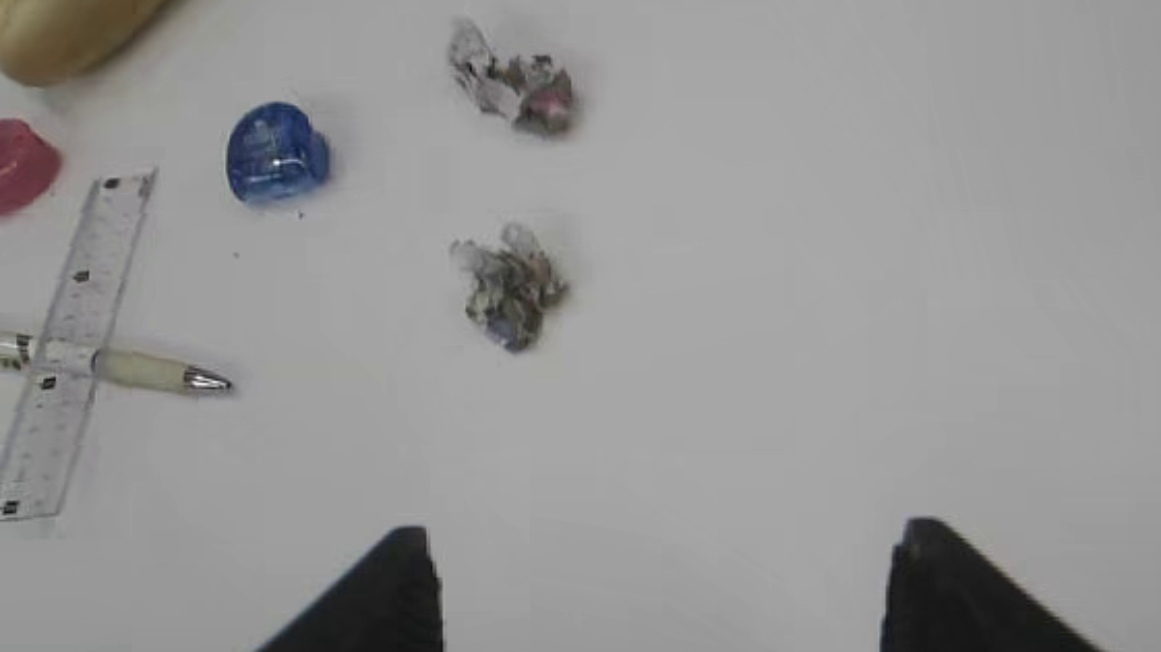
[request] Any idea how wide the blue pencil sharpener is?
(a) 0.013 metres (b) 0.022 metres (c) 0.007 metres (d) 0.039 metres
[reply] (d) 0.039 metres
